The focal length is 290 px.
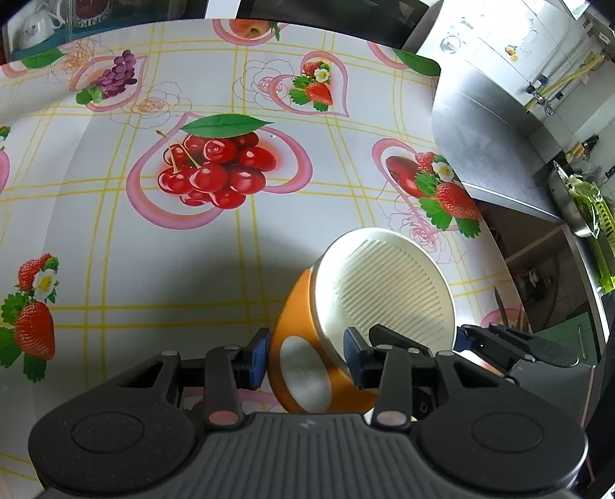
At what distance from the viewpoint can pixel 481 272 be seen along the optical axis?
1.000 feet

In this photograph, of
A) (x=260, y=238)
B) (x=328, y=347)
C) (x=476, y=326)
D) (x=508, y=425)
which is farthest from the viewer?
(x=260, y=238)

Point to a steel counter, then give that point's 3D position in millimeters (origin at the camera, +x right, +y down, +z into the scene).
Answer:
(488, 146), at (476, -318, 596)

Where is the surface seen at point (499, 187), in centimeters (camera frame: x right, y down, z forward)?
(40.9, -16.9, 49.6)

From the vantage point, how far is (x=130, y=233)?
190mm

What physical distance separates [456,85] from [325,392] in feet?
3.400

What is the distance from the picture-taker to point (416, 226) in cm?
30.2

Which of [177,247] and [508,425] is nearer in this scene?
[508,425]

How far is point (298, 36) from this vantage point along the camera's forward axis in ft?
0.989

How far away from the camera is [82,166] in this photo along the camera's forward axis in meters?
0.195

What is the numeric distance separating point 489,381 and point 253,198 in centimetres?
22.2

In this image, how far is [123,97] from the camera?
244 millimetres

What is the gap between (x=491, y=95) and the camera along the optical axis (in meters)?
0.769

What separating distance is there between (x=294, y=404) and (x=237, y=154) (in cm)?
22.9

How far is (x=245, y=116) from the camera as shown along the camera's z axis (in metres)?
0.289

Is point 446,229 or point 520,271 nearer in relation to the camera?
point 446,229

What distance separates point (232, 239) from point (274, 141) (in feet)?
0.434

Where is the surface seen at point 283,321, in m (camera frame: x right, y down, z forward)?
(-0.012, 0.027, 0.142)
